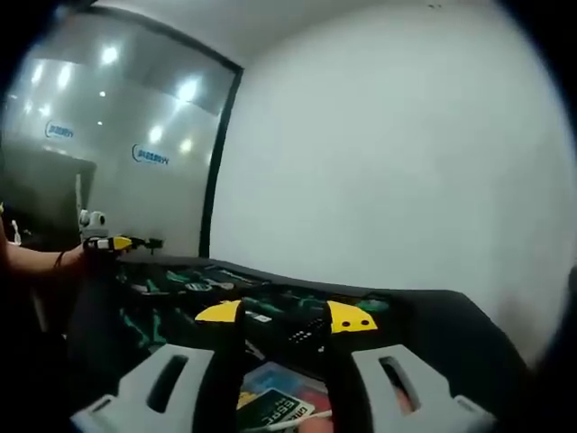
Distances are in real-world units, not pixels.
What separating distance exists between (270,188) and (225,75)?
115.1cm

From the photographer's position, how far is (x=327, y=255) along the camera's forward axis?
635 millimetres

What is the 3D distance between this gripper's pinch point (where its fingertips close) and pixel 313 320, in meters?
0.14

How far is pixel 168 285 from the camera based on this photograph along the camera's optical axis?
0.967ft

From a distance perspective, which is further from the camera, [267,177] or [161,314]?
[267,177]

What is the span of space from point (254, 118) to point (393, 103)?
768 millimetres

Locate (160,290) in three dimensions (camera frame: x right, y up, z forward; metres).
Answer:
(-0.216, -0.129, 0.258)

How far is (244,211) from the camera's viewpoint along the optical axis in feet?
3.04

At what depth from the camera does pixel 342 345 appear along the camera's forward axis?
6.2cm

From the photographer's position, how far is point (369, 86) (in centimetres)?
60.5

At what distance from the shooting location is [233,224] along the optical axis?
969 millimetres

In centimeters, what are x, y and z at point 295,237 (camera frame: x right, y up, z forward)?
(3.3, -8.3, 72.7)

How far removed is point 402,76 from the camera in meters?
0.51

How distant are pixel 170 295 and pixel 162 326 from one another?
4.43 inches

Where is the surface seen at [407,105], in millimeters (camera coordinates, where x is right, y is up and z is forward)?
(439, 404, 505)

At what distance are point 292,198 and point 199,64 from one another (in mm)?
1294

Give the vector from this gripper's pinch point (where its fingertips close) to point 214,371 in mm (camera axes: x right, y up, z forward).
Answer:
(-36, 2, -82)

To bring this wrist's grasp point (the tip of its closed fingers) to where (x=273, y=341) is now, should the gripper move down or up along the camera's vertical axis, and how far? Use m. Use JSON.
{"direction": "down", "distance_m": 0.076}

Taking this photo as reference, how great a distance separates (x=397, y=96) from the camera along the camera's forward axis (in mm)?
530

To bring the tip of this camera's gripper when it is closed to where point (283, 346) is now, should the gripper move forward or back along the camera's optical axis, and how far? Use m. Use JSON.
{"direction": "forward", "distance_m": 0.030}

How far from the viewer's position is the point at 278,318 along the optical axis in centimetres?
23.2

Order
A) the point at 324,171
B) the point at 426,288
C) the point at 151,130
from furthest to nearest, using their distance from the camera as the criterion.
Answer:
the point at 151,130
the point at 324,171
the point at 426,288

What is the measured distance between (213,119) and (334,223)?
1.09 meters

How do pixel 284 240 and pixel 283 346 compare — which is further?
pixel 284 240

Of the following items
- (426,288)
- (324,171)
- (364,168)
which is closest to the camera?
(426,288)

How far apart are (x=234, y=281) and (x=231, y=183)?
2.394ft

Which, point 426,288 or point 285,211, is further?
point 285,211
